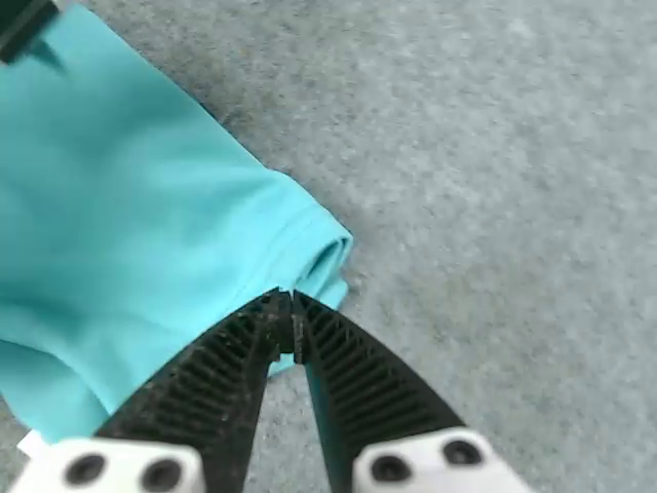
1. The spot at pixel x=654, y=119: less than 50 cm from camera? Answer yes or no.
yes
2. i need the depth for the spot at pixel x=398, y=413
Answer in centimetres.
The camera sees the spot at pixel x=398, y=413 at a depth of 8.8 cm.
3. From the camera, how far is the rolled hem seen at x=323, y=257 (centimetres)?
The z-distance from the camera to the rolled hem seen at x=323, y=257 is 23.1 cm.
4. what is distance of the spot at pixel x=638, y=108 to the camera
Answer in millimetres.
From where the picture was taken, the spot at pixel x=638, y=108 is about 278 mm away.
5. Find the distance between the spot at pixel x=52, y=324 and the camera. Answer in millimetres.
Seen from the camera, the spot at pixel x=52, y=324 lies at a depth of 212 mm.
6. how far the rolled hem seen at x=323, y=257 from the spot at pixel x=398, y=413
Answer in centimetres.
The estimated distance from the spot at pixel x=398, y=413 to the rolled hem seen at x=323, y=257 is 14.6 cm.
